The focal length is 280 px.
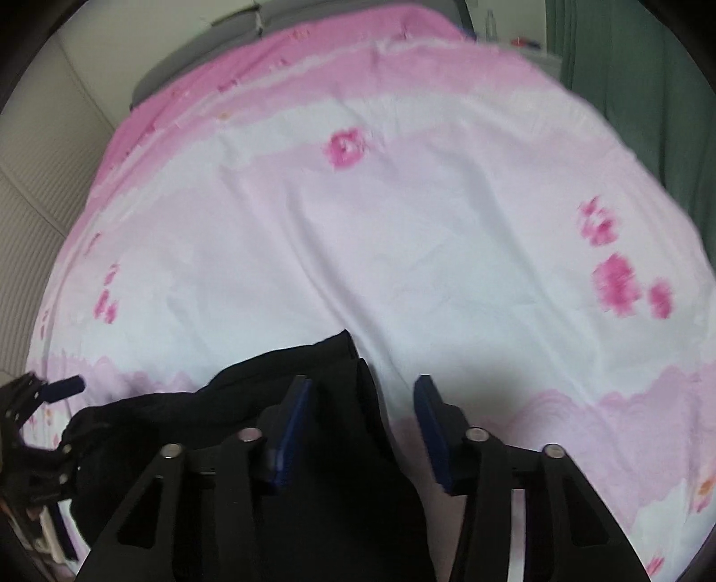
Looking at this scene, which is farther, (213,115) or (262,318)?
(213,115)

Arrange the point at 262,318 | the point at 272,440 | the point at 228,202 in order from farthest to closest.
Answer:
the point at 228,202
the point at 262,318
the point at 272,440

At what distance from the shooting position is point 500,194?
0.19m

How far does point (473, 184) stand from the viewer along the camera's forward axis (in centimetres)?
19.6

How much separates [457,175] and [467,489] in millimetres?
220

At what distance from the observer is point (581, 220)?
0.16 m

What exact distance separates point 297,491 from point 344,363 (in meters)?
0.08

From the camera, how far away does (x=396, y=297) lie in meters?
0.17

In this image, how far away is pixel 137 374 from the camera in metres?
0.21

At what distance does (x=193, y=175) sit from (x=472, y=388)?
1.423ft

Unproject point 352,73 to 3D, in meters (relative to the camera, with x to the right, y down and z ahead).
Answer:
(-0.015, -0.410, 0.354)

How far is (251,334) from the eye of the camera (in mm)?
190

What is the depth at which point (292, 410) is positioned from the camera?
90 mm

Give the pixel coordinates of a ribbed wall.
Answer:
[36, 188]

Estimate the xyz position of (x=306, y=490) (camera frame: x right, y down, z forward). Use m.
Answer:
(-0.032, 0.104, 0.131)

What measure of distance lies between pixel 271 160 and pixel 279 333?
217mm

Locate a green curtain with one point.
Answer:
(649, 81)

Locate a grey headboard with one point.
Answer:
(202, 58)

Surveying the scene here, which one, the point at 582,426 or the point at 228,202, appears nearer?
the point at 582,426

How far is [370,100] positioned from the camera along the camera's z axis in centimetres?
29.3

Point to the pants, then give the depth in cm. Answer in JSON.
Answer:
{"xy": [340, 448], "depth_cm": 13.4}
